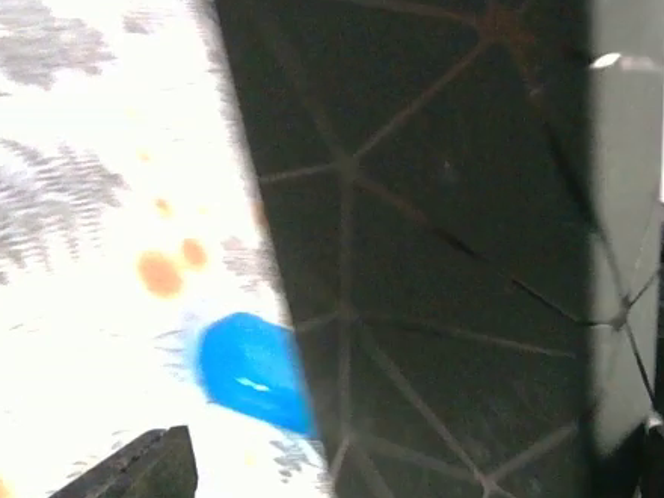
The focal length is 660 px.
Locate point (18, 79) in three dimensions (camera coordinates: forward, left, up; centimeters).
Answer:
(43.2, 19.7, 10.8)

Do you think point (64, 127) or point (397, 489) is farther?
point (64, 127)

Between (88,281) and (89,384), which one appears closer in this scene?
(89,384)

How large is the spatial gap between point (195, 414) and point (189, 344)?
0.152 ft

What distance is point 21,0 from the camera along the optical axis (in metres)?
0.466

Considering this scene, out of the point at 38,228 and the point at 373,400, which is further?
the point at 38,228

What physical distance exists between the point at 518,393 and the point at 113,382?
0.338 m

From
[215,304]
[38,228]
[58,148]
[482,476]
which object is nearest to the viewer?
[482,476]

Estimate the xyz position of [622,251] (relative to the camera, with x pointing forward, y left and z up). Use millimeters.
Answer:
(71, -33, 0)

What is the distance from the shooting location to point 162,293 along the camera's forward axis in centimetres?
44.1

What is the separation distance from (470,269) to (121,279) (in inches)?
14.64

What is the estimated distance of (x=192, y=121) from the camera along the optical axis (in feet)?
1.822

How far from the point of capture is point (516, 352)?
0.079m

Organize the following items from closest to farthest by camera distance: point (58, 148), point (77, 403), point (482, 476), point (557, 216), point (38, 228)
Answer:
point (557, 216), point (482, 476), point (77, 403), point (38, 228), point (58, 148)

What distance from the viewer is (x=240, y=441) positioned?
1.421 feet

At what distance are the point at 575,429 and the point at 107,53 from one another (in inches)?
19.94

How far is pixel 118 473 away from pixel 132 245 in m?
0.376

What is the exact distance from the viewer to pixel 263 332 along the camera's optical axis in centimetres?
43.9

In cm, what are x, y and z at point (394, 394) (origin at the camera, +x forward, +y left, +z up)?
(9.4, -0.9, -2.1)

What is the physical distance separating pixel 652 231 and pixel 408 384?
3.8cm

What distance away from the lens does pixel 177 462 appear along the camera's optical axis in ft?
0.302

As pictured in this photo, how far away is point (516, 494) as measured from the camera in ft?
0.286

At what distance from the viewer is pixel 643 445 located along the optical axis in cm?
8.9
